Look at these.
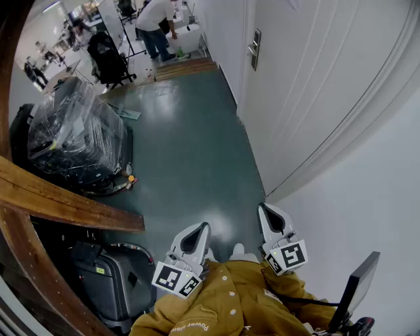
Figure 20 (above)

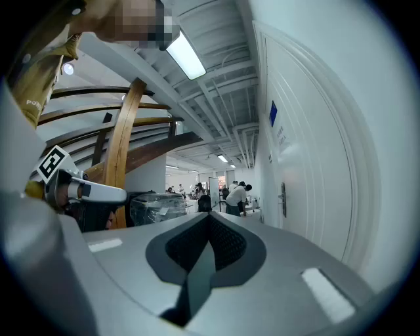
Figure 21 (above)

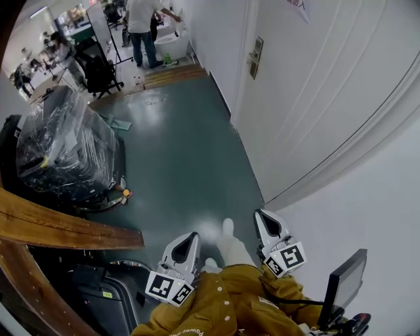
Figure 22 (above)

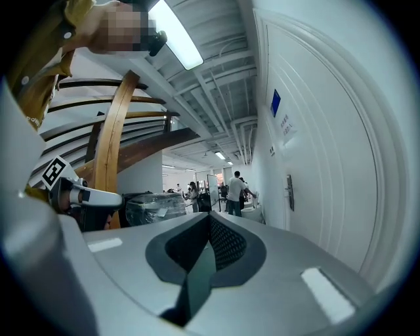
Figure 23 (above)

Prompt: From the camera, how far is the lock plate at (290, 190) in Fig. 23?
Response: The depth is 75.9 centimeters.

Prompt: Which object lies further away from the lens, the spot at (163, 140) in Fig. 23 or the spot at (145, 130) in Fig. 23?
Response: The spot at (145, 130) in Fig. 23, it's more distant.

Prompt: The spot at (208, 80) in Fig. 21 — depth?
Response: 105.8 centimeters or so.

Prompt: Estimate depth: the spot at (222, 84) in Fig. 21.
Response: 101.4 centimeters, roughly.

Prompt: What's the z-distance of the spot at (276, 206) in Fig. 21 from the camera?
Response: About 114.9 centimeters.

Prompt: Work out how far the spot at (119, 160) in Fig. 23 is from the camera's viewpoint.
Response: About 69.1 centimeters from the camera.

